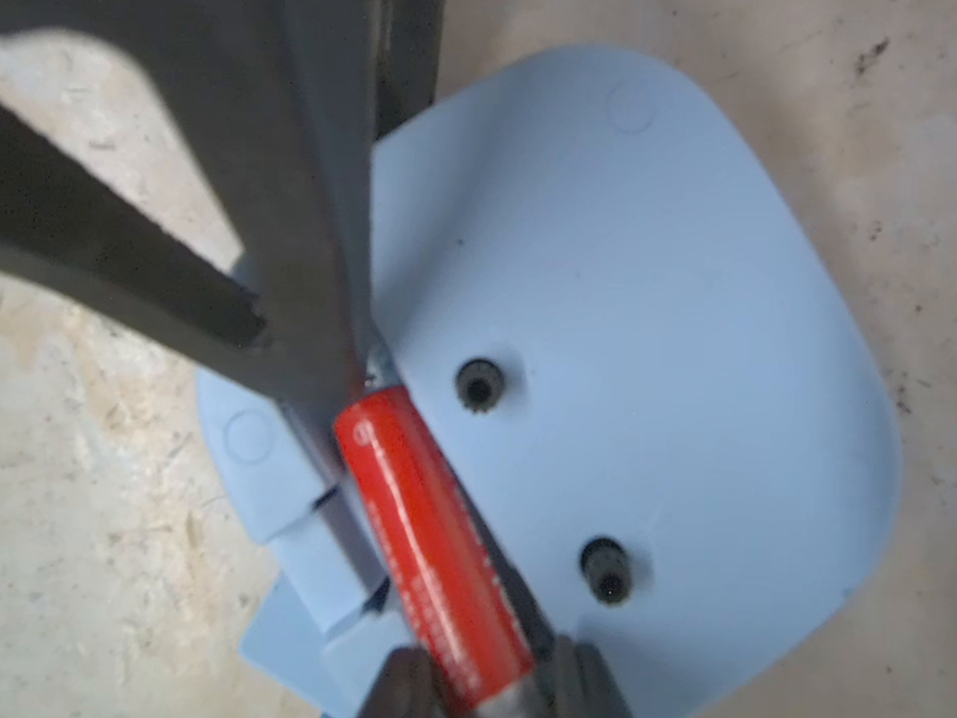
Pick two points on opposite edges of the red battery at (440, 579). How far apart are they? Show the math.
Real span ~ 1.3 cm
Edges: (398, 597), (489, 559)
Apparent span = sqrt((489 - 398)**2 + (597 - 559)**2) = 99 px
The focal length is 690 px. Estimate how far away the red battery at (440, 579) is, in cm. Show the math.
Distance = focal length * real span / apparent span = 690 * 1.3 / 99 = 9.1 cm
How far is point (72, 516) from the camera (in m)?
0.14
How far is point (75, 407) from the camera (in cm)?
13.8
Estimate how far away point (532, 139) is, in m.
0.10
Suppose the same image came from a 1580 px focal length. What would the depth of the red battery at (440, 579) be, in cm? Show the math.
Distance = focal length * real span / apparent span = 1580 * 1.3 / 99 = 20.7 cm
